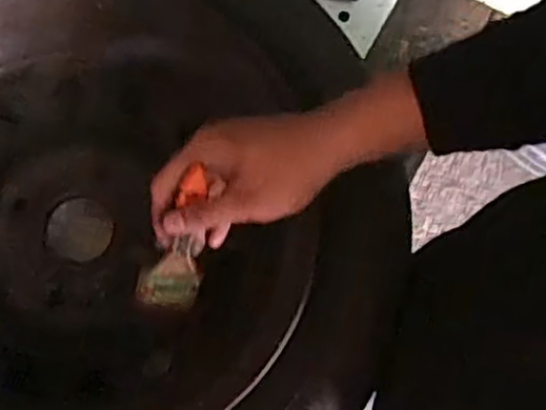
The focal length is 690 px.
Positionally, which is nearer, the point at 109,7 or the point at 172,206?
the point at 172,206

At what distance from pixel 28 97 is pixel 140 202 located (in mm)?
146

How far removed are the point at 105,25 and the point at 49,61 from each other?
6.5 centimetres

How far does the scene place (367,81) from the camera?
0.562m

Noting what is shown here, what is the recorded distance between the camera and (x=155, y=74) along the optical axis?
22.79 inches

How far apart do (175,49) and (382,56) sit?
0.280 metres

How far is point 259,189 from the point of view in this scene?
1.494ft

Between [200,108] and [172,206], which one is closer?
[172,206]

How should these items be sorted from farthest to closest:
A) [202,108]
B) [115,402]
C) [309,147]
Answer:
[202,108] → [115,402] → [309,147]

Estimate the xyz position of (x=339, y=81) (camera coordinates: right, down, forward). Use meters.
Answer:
(0.050, -0.097, 0.562)

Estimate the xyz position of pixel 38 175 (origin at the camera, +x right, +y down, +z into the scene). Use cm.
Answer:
(-20.5, -2.7, 58.1)

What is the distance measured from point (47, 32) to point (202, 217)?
242 millimetres

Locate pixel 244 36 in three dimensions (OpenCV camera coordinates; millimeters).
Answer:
(-24, -133, 552)

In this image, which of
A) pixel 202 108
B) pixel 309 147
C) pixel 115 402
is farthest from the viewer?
pixel 202 108

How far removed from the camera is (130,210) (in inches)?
23.30

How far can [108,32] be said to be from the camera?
0.570 meters

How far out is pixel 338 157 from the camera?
17.55 inches

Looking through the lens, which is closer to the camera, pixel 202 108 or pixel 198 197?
pixel 198 197

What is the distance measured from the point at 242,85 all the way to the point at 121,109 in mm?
111

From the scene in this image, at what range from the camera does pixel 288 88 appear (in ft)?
1.850

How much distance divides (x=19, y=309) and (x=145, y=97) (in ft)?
0.696

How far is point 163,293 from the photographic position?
53.1 centimetres

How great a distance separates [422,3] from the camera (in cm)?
78.2
